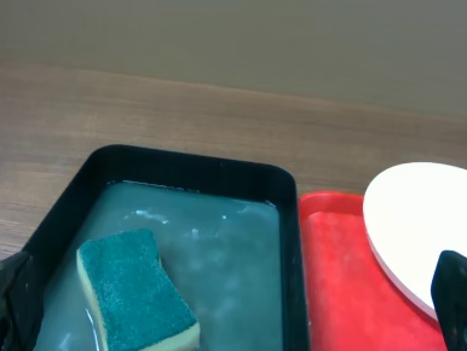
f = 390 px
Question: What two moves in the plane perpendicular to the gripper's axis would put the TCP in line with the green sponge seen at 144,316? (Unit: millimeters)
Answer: 55 mm left, 130 mm down

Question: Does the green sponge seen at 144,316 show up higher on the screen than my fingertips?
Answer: no

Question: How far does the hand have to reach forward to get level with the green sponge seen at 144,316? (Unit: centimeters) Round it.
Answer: about 9 cm

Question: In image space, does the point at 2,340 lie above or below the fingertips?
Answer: below

